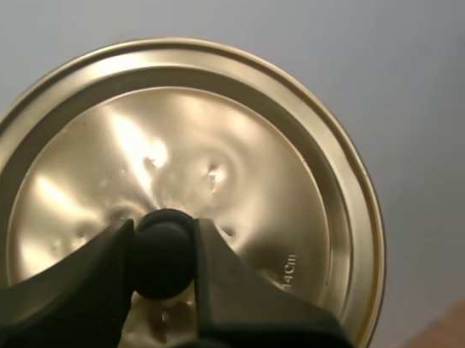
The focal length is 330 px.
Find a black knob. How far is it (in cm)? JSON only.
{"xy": [162, 265], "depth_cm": 11.3}
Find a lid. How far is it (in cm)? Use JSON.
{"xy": [176, 141], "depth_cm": 14.0}
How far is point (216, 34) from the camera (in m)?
0.256
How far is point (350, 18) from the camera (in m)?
0.268
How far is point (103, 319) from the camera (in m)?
0.087
